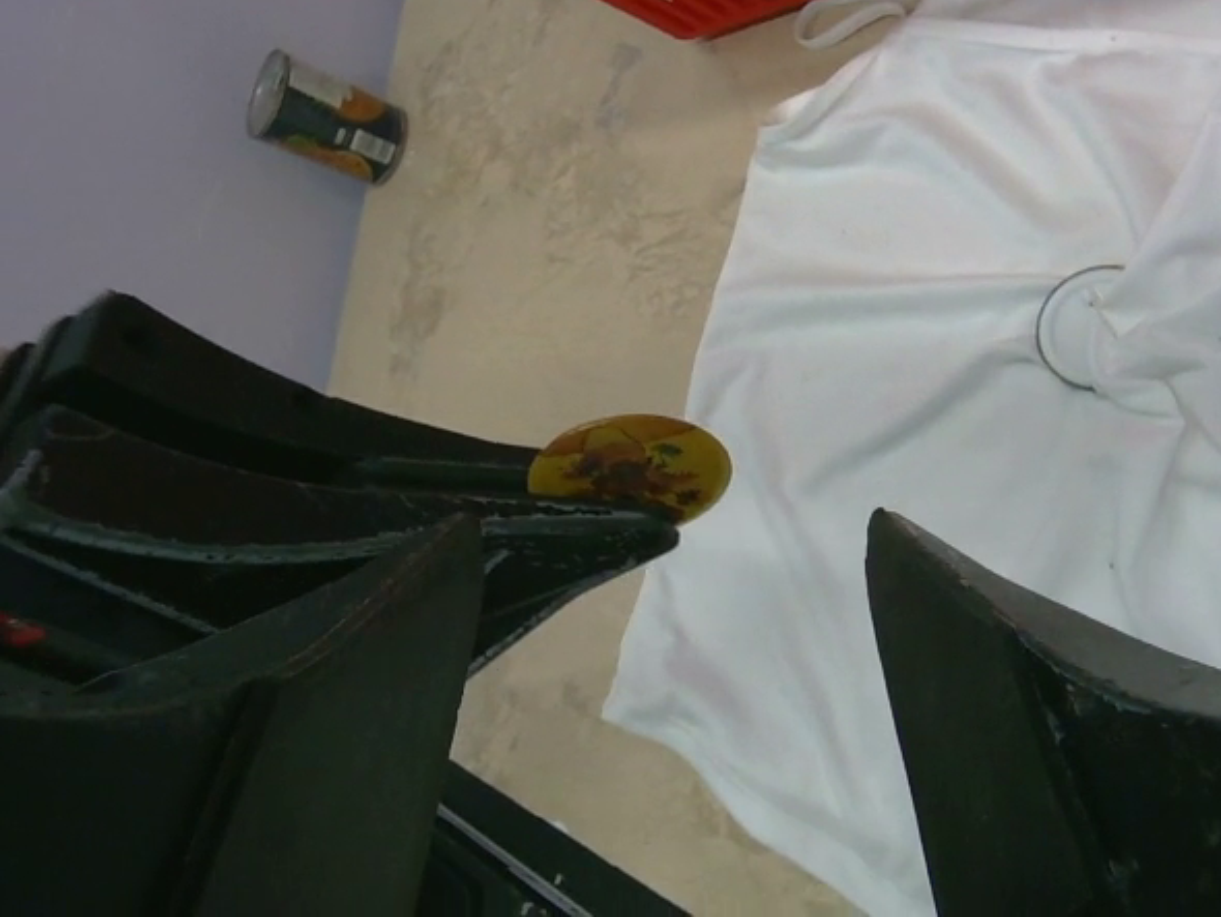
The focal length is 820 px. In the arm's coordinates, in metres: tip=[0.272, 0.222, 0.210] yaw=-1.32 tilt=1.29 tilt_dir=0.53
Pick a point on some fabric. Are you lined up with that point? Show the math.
Fabric: pixel (1114, 104)
Where the gripper would land if it went straight down: (1059, 602)
Offset right in the picture ≈ 0.047 m
Offset up in the picture ≈ 0.175 m
Picture right, in the arm's axes = (cos(yaw), sin(yaw)) = (cos(-1.32), sin(-1.32)) = (0.248, -0.969)
Picture up, in the arm's axes = (-sin(yaw), cos(yaw)) = (0.969, 0.248)
Move = offset right · picture right + offset up · picture up = 0.047 · (0.248, -0.969) + 0.175 · (0.969, 0.248) = (0.181, -0.002) m
New position = tip + move = (0.272, 0.222) + (0.181, -0.002) = (0.453, 0.220) m
Length of the move = √(0.181² + (-0.002)²) = 0.181 m
Lined up (within 0.02 m)? 0.181 ≥ 0.02, so no
